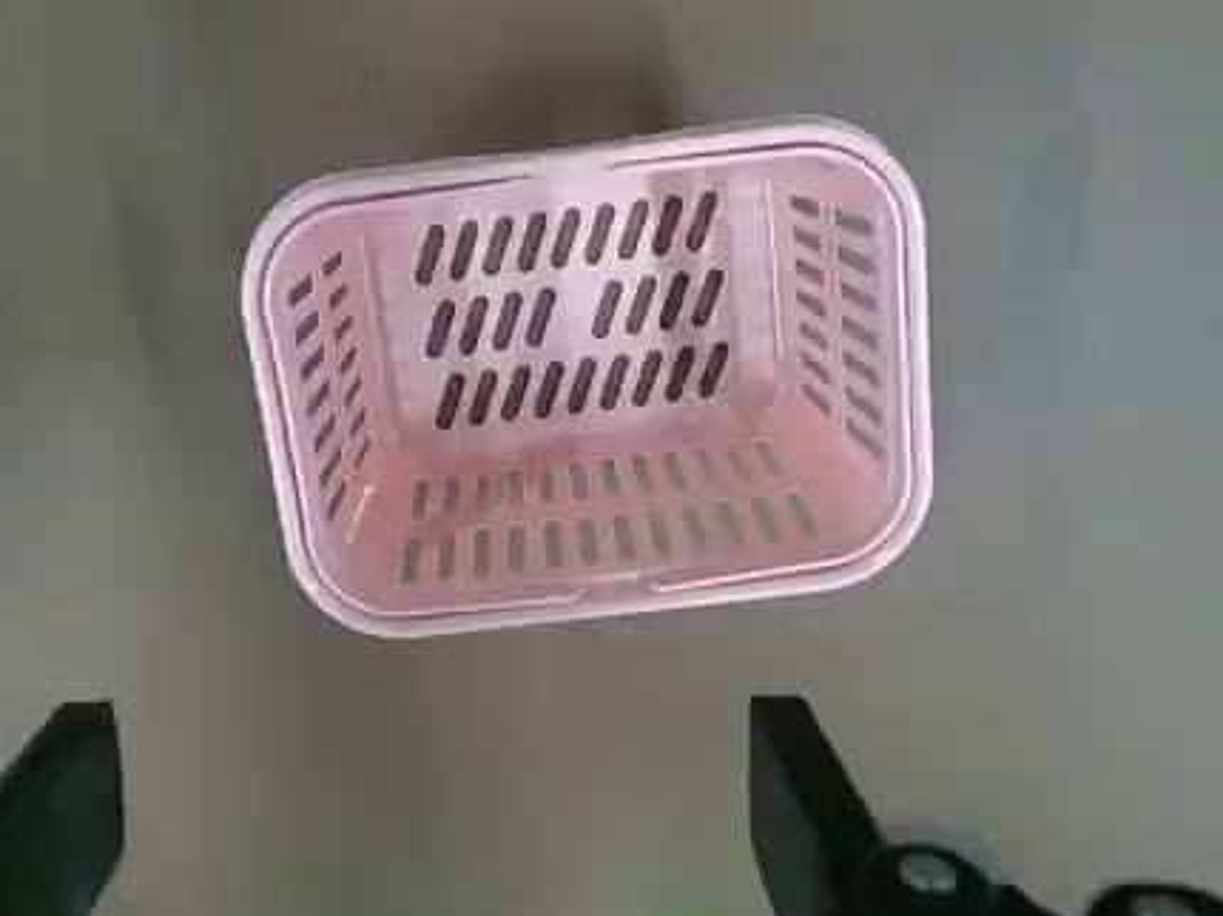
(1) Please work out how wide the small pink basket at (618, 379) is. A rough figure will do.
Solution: I'd say 20 cm.
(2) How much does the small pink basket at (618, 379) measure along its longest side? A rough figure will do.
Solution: Roughly 28 cm.
